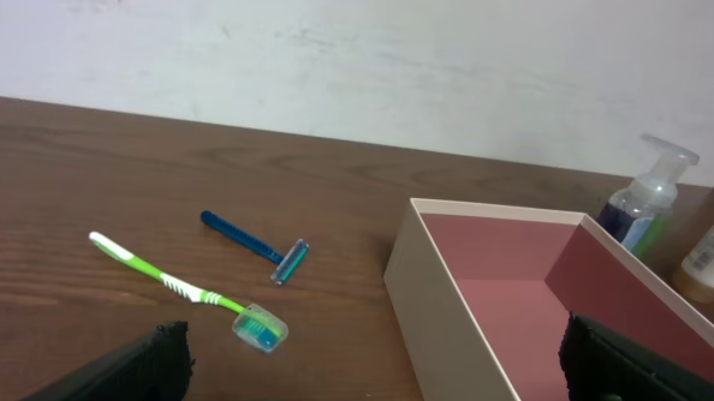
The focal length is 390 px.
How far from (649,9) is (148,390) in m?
0.800

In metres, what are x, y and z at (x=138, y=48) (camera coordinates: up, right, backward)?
(0.198, -0.284, -0.513)

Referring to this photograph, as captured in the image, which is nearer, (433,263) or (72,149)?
(433,263)

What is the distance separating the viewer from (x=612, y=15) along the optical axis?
1.947ft

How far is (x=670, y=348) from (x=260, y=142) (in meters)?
0.513

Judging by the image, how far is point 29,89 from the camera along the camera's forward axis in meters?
0.520

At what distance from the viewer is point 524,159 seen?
723 mm

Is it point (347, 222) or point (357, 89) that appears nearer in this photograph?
point (347, 222)

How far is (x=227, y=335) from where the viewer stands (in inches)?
11.43

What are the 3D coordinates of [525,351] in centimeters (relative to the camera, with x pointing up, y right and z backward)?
(-13.2, 14.8, -33.5)

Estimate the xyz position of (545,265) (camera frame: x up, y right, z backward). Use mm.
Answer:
(-70, 202, -411)

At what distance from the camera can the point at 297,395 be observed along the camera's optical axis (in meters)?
0.263

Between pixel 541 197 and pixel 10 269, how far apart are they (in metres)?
0.645

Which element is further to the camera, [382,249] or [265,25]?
[265,25]

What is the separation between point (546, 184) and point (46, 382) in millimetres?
682

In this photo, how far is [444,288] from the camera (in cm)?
26.4

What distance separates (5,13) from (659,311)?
2.428 ft

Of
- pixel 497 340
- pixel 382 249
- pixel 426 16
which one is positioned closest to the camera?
pixel 497 340

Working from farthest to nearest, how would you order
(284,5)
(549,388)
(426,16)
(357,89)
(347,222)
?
1. (357,89)
2. (426,16)
3. (284,5)
4. (347,222)
5. (549,388)

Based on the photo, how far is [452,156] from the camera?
681mm

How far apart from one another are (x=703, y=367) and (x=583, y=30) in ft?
1.723

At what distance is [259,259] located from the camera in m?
0.366

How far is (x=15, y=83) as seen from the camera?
513mm
